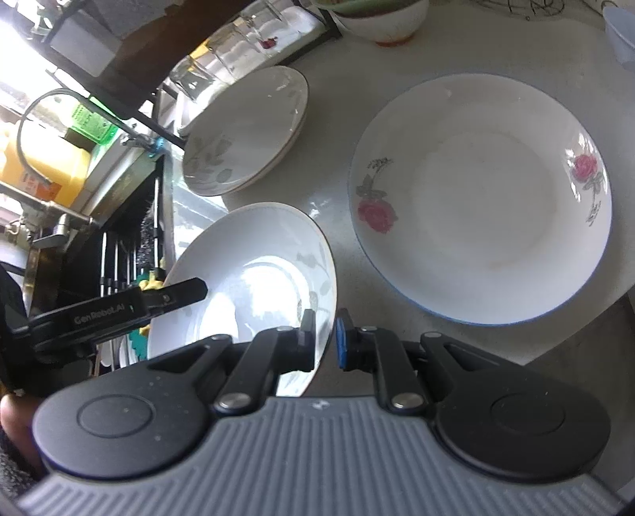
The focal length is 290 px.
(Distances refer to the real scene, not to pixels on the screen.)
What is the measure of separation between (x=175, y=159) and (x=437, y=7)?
18.13 inches

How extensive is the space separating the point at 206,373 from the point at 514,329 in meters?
0.190

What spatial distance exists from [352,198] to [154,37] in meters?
0.356

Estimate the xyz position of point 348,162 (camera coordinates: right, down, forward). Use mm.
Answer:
(26, -75, 265)

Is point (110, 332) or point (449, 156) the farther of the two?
point (449, 156)

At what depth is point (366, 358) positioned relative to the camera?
9.0 cm

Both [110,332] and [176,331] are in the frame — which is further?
[176,331]

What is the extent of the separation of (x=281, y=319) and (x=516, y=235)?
17.2cm

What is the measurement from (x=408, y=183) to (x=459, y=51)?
0.187 metres

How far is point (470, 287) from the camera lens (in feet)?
0.573

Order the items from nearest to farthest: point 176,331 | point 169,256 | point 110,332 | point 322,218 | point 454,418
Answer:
point 454,418 → point 110,332 → point 176,331 → point 322,218 → point 169,256

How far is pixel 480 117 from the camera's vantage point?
200 mm

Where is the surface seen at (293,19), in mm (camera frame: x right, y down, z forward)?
(-46, -363, 373)

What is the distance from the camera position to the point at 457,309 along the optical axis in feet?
0.533

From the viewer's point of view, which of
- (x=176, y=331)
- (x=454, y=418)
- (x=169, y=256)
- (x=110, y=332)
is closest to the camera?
(x=454, y=418)

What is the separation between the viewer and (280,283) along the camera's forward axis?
7.19 inches

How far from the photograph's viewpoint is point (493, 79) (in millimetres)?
180

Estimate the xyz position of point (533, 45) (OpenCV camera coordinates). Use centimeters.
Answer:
(24.1, -22.4, 20.7)

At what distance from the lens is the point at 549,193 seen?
0.543 feet

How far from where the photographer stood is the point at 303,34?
0.341 m

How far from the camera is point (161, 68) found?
13.47 inches

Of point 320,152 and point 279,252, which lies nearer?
point 279,252

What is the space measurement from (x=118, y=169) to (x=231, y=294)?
22.26 inches
